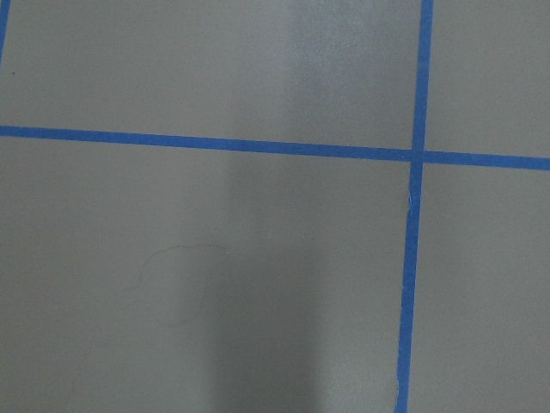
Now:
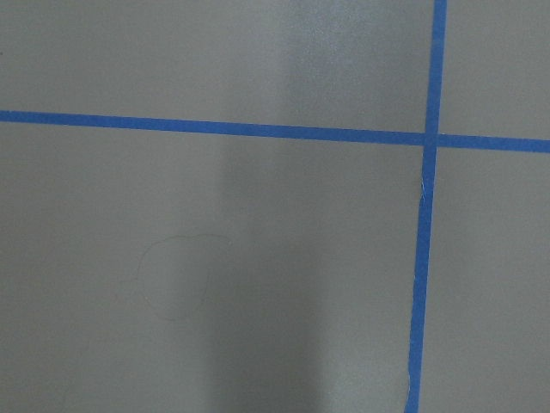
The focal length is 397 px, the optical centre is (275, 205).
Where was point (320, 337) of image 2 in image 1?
[313, 344]
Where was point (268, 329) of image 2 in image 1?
[263, 335]
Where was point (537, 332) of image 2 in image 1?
[519, 339]
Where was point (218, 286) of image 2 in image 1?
[216, 294]
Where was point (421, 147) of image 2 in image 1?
[408, 163]
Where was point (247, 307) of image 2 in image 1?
[244, 314]
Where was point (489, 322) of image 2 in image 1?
[474, 329]
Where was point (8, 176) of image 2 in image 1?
[17, 189]
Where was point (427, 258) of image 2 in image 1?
[414, 268]
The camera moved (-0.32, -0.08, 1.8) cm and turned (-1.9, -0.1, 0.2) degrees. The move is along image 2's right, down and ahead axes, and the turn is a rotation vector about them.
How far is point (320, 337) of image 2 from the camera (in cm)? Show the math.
Same point in image 1: (313, 344)
Lens distortion: small
Without the rotation = (313, 344) rotated by (1.9, 0.1, -0.2) degrees = (314, 329)
Disparity in y = 329 - 337 = -8 px, too small to triangulate
Depth ≈ 31.4 cm
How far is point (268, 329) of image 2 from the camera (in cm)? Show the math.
Same point in image 1: (263, 335)
Lens distortion: small
Without the rotation = (263, 335) rotated by (1.9, 0.1, -0.2) degrees = (264, 321)
Disparity in y = 321 - 329 = -8 px, too small to triangulate
Depth ≈ 31.8 cm
